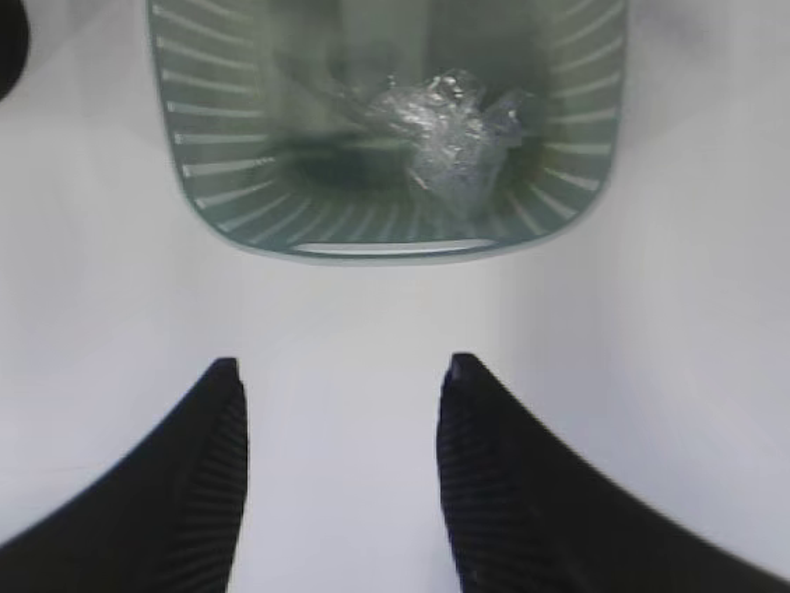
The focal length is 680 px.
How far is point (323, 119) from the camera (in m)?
0.318
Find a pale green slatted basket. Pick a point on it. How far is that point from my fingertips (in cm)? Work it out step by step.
Where the fingertips would meet: pixel (339, 374), depth ≈ 12.1 cm
Pale green slatted basket: pixel (181, 132), depth ≈ 24.4 cm
Forward = object depth - fingertip depth = 24.4 - 12.1 = 12.3 cm
Right of the fingertips ≈ -5.7 cm
Down from the fingertips ≈ -6.0 cm
Distance = sqrt(forward^2 + right^2 + down^2) = sqrt(12.3^2 + (-5.7)^2 + (-6.0)^2) = 14.8 cm
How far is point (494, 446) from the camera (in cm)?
8.8
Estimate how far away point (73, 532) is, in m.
0.068
